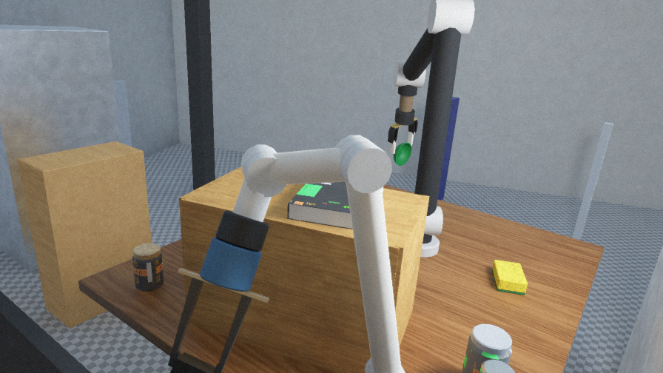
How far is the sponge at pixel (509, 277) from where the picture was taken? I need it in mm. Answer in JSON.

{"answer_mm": 1167}

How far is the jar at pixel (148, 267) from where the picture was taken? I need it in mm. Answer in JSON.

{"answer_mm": 1048}

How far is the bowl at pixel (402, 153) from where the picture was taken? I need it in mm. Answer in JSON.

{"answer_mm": 1771}

